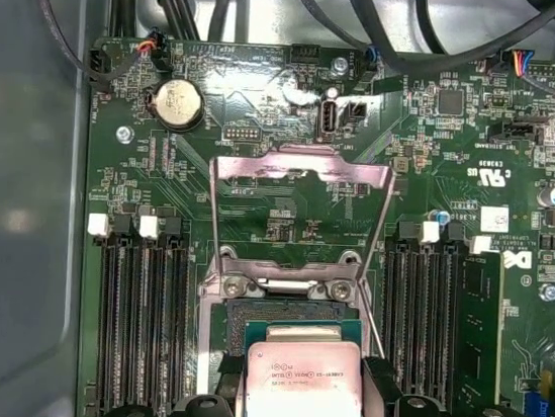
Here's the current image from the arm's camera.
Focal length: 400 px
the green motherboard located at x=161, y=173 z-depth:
181 millimeters.
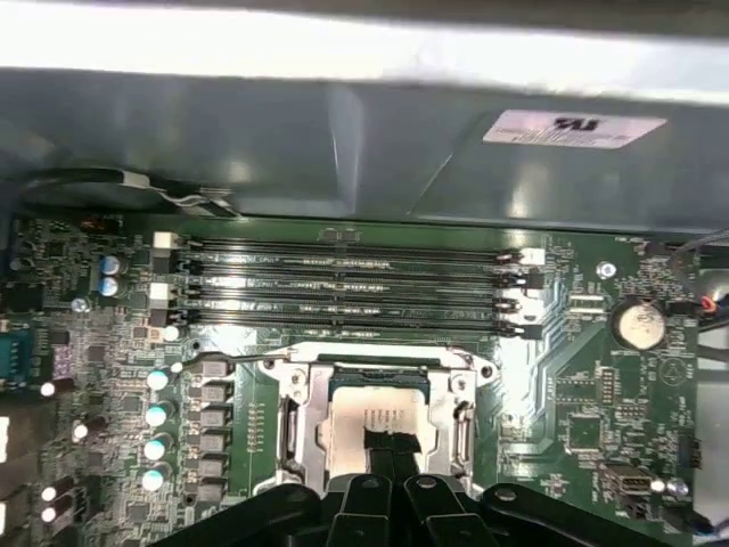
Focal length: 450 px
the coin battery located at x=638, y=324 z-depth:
197 millimeters.
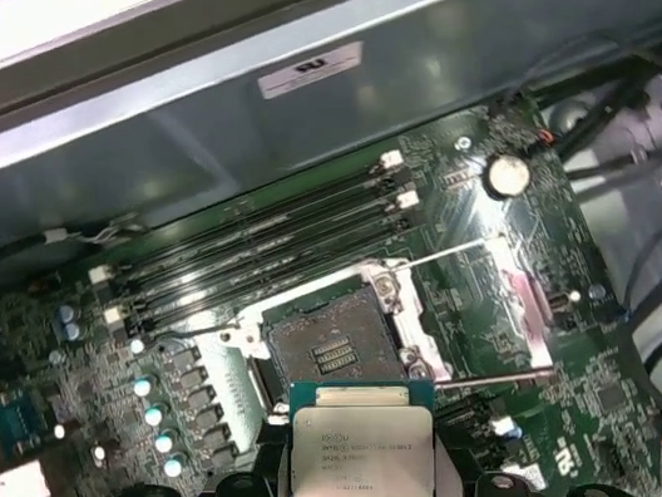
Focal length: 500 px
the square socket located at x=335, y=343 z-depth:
245 millimeters.
